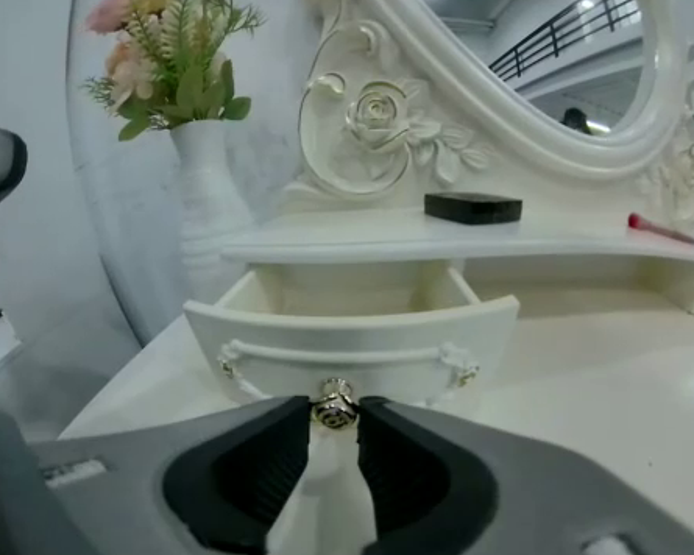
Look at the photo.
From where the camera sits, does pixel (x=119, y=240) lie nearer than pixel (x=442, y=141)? No
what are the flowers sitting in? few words a white vase
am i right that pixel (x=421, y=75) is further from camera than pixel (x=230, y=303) Yes
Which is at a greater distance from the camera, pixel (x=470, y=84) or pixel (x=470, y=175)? As for pixel (x=470, y=84) and pixel (x=470, y=175), the farther away is pixel (x=470, y=175).
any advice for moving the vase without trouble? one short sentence Grip it gently around the body and keep it upright so it doesn't tip or break.
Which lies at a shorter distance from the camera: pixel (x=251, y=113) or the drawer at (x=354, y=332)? Between the drawer at (x=354, y=332) and pixel (x=251, y=113), the nearer to the camera turns out to be the drawer at (x=354, y=332).
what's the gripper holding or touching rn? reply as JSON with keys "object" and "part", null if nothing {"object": "drawer", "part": "knob"}
